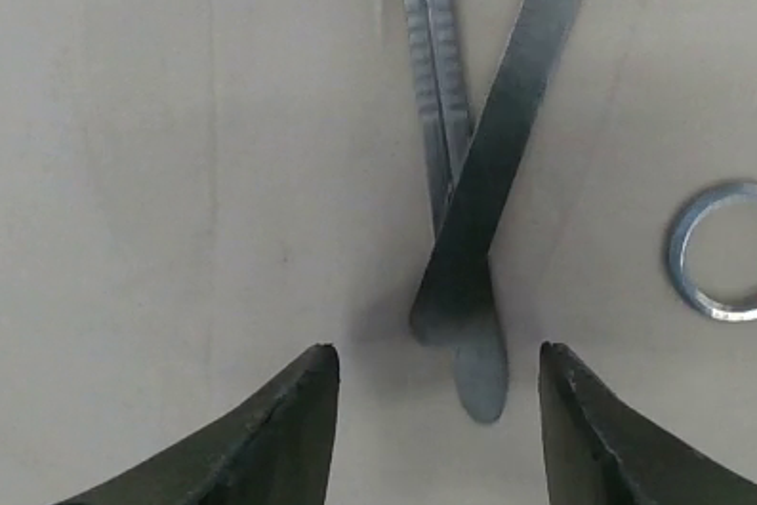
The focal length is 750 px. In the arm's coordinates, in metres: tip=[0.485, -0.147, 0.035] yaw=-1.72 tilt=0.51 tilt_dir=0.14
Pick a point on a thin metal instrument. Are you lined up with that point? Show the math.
Thin metal instrument: at (450, 302)
Spot straight below the gripper: (452, 323)
Error right in the picture: about -0.001 m
Error up in the picture: about 0.006 m
Picture right, in the arm's axes = (cos(yaw), sin(yaw)) = (cos(-1.72), sin(-1.72)) = (-0.149, -0.989)
Picture up, in the arm's axes = (-sin(yaw), cos(yaw)) = (0.989, -0.149)
Move = error right * picture right + error up * picture up = -0.001 * (-0.149, -0.989) + 0.006 * (0.989, -0.149) = (0.006, 0.000) m
Goal = tip + move = (0.485, -0.147) + (0.006, 0.000) = (0.491, -0.147) m
Distance to move = sqrt(0.006^2 + 0.000^2) = 0.006 m
Lined up (within 0.02 m)? 0.006 < 0.02, so yes
